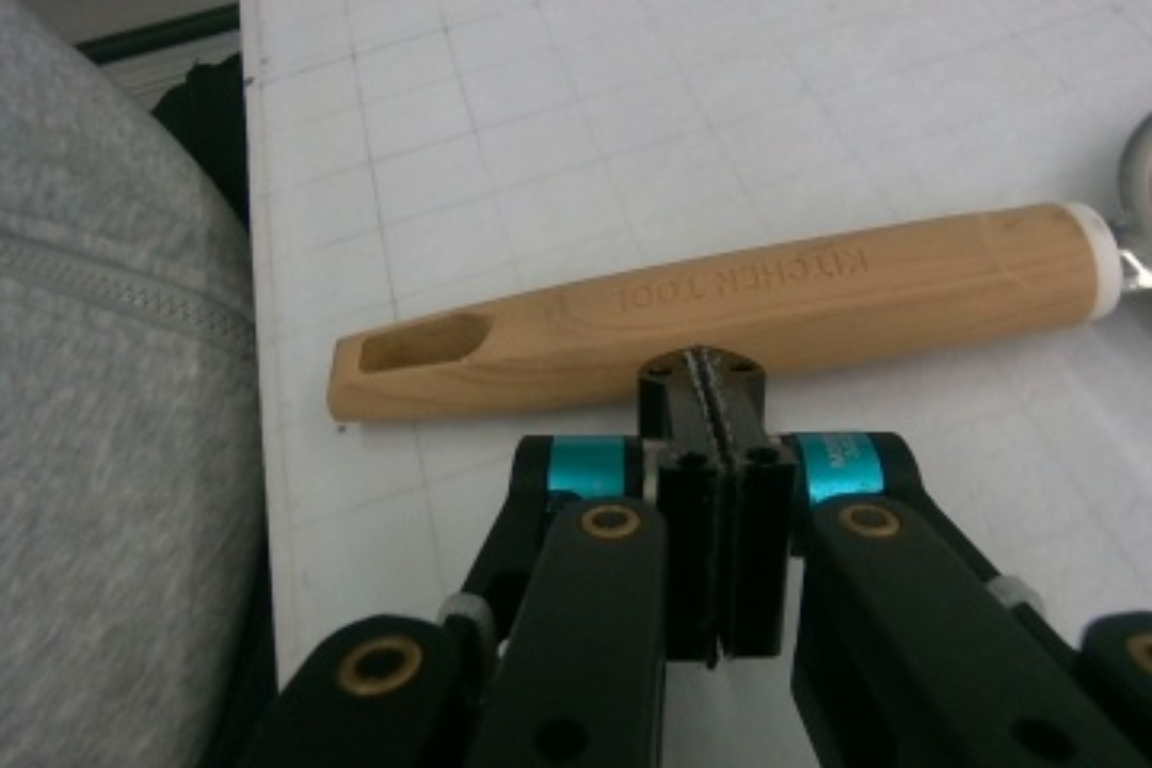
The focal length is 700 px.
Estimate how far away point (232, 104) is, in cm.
26.9
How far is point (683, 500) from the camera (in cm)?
7.4
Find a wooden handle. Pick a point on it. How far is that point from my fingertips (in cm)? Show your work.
Where the fingertips would meet: pixel (678, 423), depth ≈ 11.2 cm
Wooden handle: pixel (836, 299), depth ≈ 11.1 cm
Forward = object depth − fingertip depth = 11.1 − 11.2 = -0.1 cm
Right of the fingertips ≈ 2.5 cm
Down from the fingertips ≈ -2.0 cm
Straight-line distance = √(forward² + right² + down²) = √((-0.1)² + 2.5² + (-2.0)²) = 3.2 cm
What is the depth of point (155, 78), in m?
1.213
